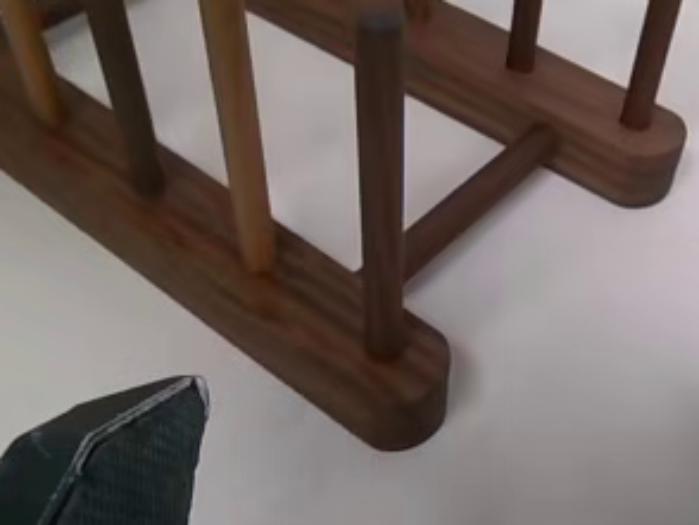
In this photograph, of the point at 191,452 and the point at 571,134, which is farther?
the point at 571,134

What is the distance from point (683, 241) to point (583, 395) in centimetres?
6.1

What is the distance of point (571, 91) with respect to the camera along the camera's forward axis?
0.256 m

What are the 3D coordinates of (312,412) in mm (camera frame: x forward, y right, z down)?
(210, -8, 34)

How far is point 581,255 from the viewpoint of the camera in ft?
0.781

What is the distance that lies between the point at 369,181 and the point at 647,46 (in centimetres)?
10.2

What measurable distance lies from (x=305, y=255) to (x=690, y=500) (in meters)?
0.099

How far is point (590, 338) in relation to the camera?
0.219m

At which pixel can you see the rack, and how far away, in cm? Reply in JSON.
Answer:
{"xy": [255, 134], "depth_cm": 18.2}

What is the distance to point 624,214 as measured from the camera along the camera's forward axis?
0.816ft

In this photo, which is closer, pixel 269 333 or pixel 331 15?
pixel 269 333

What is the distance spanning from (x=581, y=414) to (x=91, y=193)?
0.126 metres

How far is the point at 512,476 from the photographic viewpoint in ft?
0.638

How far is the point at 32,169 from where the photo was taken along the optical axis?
0.250 metres

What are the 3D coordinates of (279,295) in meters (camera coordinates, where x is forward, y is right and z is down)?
(0.205, -0.015, 0.007)

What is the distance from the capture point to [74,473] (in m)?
0.074

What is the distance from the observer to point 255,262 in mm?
207
